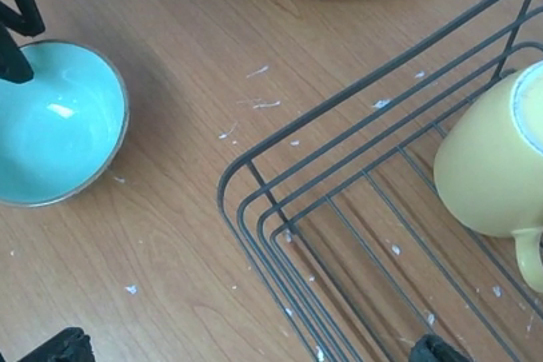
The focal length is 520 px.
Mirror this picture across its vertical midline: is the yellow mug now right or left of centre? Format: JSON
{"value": "left"}
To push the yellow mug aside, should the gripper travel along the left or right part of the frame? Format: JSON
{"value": "right"}
